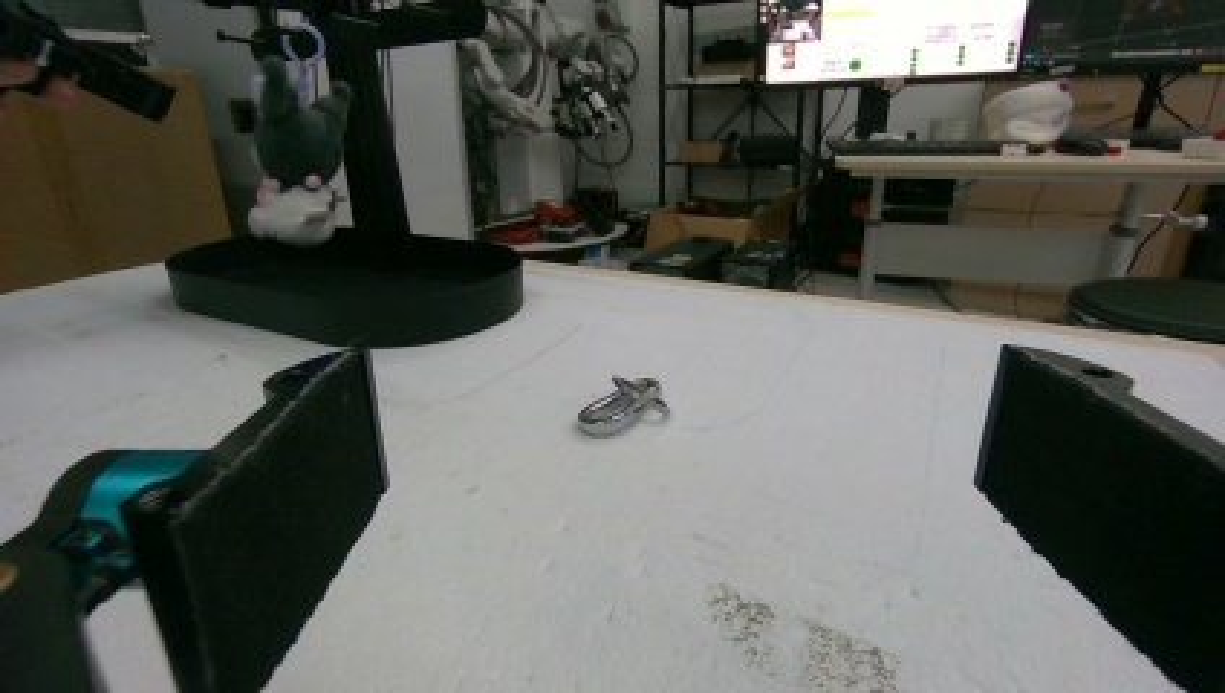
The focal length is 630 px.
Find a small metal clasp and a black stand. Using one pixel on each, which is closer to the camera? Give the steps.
Small metal clasp: pixel (622, 405), depth ~ 28.1 cm
Black stand: pixel (377, 131), depth ~ 48.7 cm
Depths: 28.1 < 48.7
Answer: small metal clasp
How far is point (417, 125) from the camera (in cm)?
232.9
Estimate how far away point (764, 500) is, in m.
0.221
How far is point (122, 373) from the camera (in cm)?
34.2
